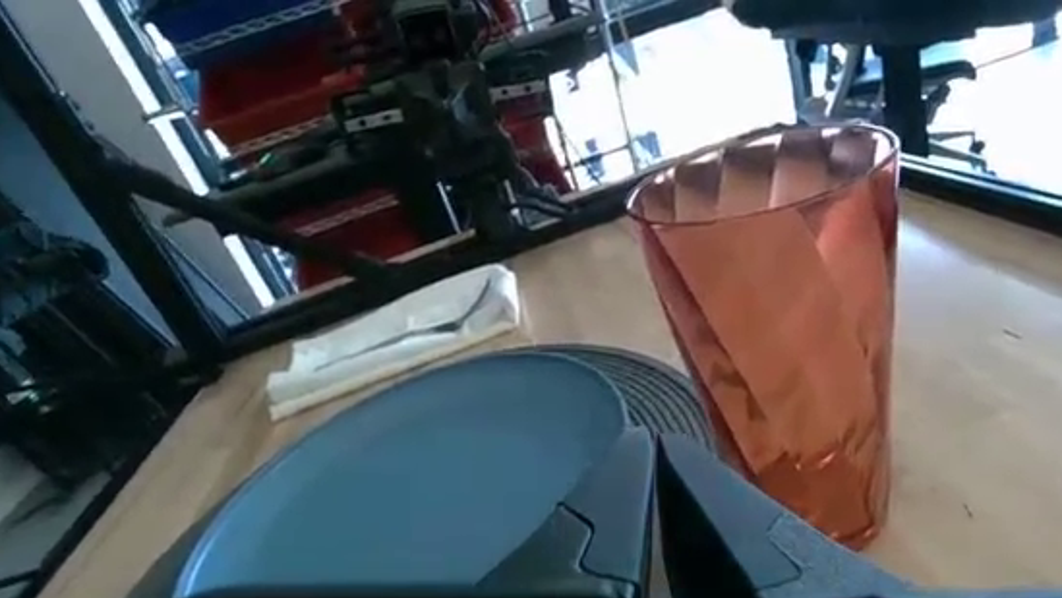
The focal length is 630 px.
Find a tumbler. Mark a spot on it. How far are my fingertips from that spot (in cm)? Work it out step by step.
Where the fingertips would meet: pixel (659, 458), depth ≈ 10.9 cm
Tumbler: pixel (765, 215), depth ≈ 17.3 cm
Ahead = object depth − fingertip depth = 17.3 − 10.9 = 6.4 cm
Right of the fingertips ≈ 3.6 cm
Down from the fingertips ≈ -5.6 cm
Distance = √(ahead² + right² + down²) = √(6.4² + 3.6² + (-5.6)²) = 9.2 cm
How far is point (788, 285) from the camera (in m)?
0.185
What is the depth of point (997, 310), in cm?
36.5
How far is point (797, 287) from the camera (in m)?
0.186
